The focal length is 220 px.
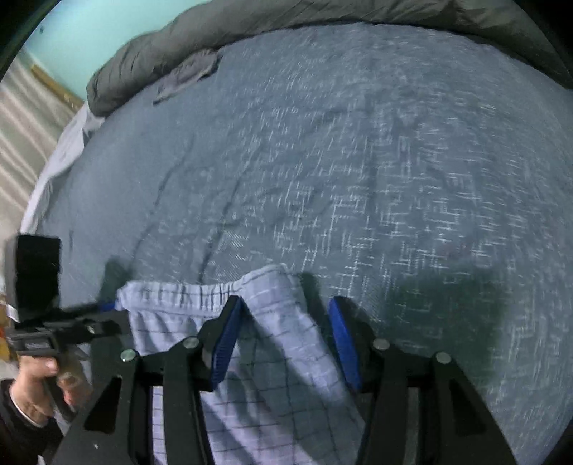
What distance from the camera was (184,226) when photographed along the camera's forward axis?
20.7 centimetres

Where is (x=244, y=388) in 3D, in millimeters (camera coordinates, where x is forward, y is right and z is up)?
(116, -27, -91)

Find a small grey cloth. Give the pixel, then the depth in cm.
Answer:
(189,74), 36.9 cm

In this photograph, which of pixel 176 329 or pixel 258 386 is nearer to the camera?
pixel 258 386

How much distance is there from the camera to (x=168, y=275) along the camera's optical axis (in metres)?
0.19

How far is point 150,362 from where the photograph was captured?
65mm

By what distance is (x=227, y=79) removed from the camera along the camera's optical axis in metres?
0.31

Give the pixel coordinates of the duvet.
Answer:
(322, 21)

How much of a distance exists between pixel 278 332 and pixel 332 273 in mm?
53

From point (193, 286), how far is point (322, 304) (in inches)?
3.86

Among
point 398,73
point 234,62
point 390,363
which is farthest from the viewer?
point 234,62

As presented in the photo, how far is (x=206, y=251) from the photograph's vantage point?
18.7cm

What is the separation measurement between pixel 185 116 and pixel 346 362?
404 mm

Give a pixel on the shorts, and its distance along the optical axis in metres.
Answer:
[271,307], 0.127 metres

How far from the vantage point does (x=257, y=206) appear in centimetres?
18.5

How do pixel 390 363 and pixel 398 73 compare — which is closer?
pixel 390 363

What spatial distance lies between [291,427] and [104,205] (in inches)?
17.94

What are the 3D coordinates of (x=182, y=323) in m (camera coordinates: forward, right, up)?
(0.149, -0.080, -0.061)

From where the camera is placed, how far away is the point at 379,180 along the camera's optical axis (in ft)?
0.51

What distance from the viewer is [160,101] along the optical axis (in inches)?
15.36
